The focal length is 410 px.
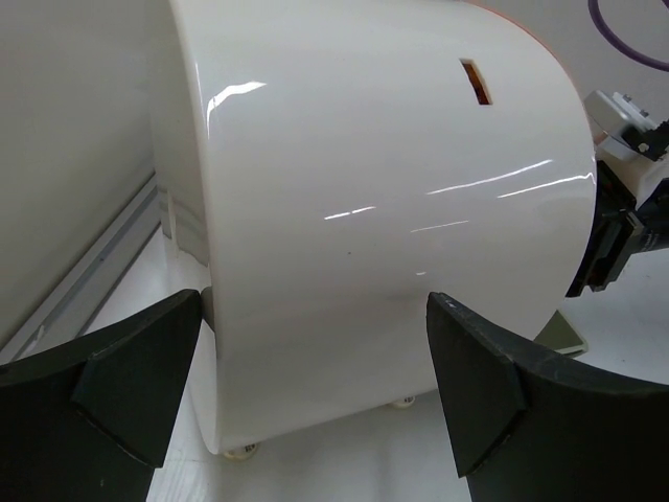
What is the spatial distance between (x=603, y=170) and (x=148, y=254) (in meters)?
0.383

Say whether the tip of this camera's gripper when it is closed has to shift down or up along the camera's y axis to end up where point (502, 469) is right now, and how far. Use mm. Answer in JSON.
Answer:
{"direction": "down", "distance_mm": 28}

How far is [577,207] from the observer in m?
0.160

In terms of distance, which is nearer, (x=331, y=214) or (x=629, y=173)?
(x=331, y=214)

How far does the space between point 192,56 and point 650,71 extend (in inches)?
32.05

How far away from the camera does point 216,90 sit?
0.367 feet

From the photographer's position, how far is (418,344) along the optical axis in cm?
15.7

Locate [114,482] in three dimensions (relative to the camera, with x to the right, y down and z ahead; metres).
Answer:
(-0.048, 0.051, 0.092)

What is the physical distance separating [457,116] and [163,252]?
1.047ft

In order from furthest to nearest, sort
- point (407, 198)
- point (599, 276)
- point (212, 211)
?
point (599, 276) → point (407, 198) → point (212, 211)

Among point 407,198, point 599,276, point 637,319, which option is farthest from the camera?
point 637,319

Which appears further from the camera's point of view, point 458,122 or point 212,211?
point 458,122

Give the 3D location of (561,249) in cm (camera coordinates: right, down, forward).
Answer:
(9.4, -0.2, 16.3)

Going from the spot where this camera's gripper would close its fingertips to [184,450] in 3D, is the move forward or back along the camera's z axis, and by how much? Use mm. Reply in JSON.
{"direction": "forward", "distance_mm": 114}

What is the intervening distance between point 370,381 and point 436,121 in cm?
9.9

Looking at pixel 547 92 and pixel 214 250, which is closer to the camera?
pixel 214 250

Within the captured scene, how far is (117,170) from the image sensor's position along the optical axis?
40.8cm

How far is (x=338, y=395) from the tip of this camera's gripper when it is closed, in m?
0.041

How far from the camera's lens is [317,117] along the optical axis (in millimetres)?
122

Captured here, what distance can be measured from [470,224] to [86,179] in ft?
1.151

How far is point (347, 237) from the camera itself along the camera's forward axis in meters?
0.125

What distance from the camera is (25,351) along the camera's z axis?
11.52 inches

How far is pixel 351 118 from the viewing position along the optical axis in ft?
0.414

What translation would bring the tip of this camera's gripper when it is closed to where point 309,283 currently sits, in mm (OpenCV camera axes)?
(0, -8, -25)

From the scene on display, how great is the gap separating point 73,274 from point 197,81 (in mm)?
310

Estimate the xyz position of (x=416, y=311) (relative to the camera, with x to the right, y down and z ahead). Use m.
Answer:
(0.032, 0.020, 0.146)

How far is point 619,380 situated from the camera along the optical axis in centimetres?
7.1
